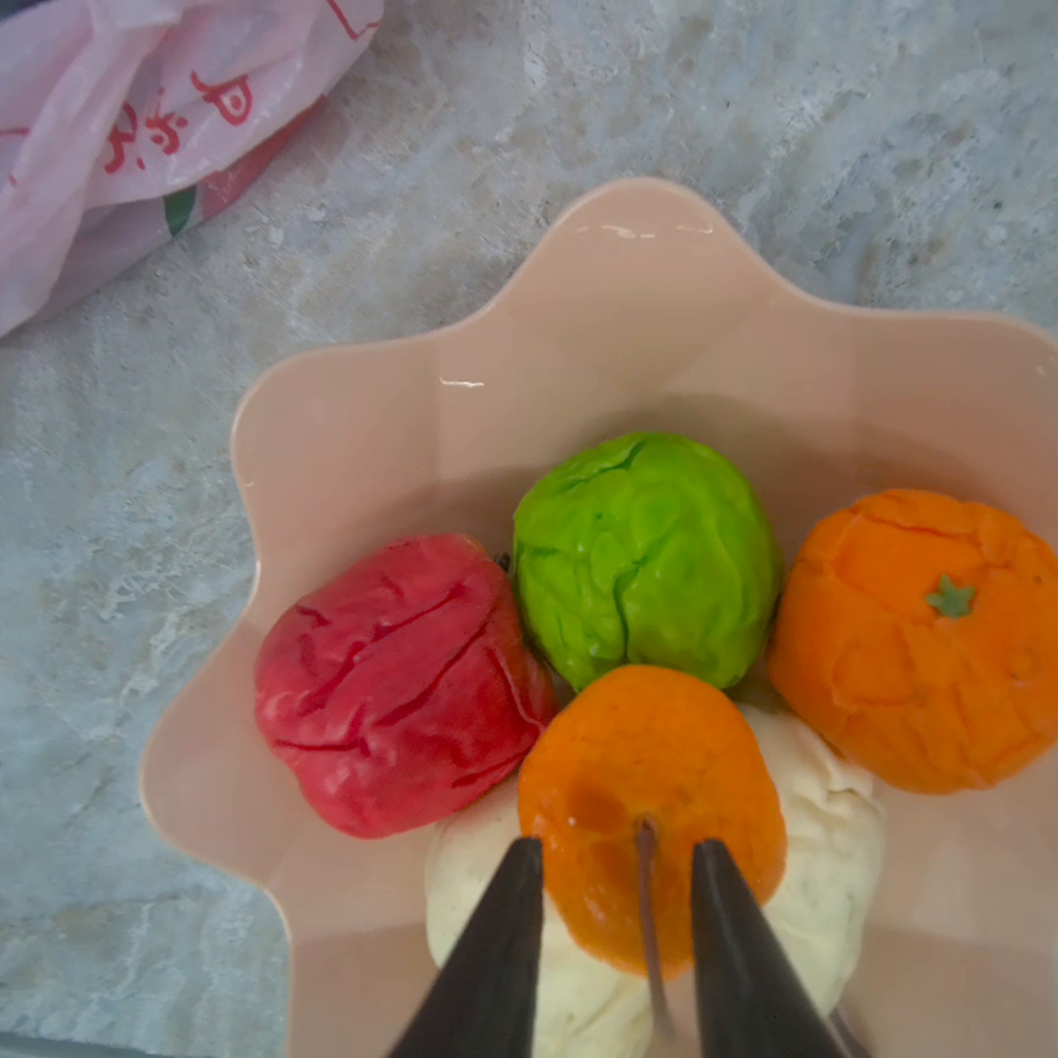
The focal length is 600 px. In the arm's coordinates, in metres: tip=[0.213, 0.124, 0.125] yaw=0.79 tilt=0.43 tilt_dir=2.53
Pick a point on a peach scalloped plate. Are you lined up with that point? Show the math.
Peach scalloped plate: pixel (639, 277)
Spot straight below the gripper: (610, 874)
Error right in the picture: about 0.003 m
Error up in the picture: about 0.105 m
Picture right, in the arm's axes = (cos(yaw), sin(yaw)) = (cos(0.79), sin(0.79)) = (0.704, 0.710)
Picture up, in the arm's axes = (-sin(yaw), cos(yaw)) = (-0.710, 0.704)
Move = error right * picture right + error up * picture up = 0.003 * (0.704, 0.710) + 0.105 * (-0.710, 0.704) = (-0.072, 0.076) m
Goal = tip + move = (0.213, 0.124) + (-0.072, 0.076) = (0.141, 0.200) m
Length of the move = sqrt((-0.072)^2 + 0.076^2) = 0.105 m
Lined up (within 0.02 m)? 0.105 >= 0.02, so no
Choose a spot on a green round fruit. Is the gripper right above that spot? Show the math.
Green round fruit: pixel (646, 560)
Spot straight below the gripper: (610, 874)
Error right in the picture: about 0.004 m
Error up in the picture: about 0.042 m
Picture right, in the arm's axes = (cos(yaw), sin(yaw)) = (cos(0.79), sin(0.79)) = (0.704, 0.710)
Picture up, in the arm's axes = (-sin(yaw), cos(yaw)) = (-0.710, 0.704)
Move = error right * picture right + error up * picture up = 0.004 * (0.704, 0.710) + 0.042 * (-0.710, 0.704) = (-0.027, 0.032) m
Goal = tip + move = (0.213, 0.124) + (-0.027, 0.032) = (0.186, 0.156) m
Length of the move = sqrt((-0.027)^2 + 0.032^2) = 0.042 m
Lined up (within 0.02 m)? 0.042 >= 0.02, so no
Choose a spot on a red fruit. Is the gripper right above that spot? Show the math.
Red fruit: pixel (402, 683)
Spot straight below the gripper: (610, 874)
Error right in the picture: about -0.052 m
Error up in the picture: about 0.017 m
Picture right, in the arm's axes = (cos(yaw), sin(yaw)) = (cos(0.79), sin(0.79)) = (0.704, 0.710)
Picture up, in the arm's axes = (-sin(yaw), cos(yaw)) = (-0.710, 0.704)
Move = error right * picture right + error up * picture up = -0.052 * (0.704, 0.710) + 0.017 * (-0.710, 0.704) = (-0.049, -0.025) m
Goal = tip + move = (0.213, 0.124) + (-0.049, -0.025) = (0.164, 0.099) m
Length of the move = sqrt((-0.049)^2 + (-0.025)^2) = 0.055 m
Lined up (within 0.02 m)? 0.055 >= 0.02, so no
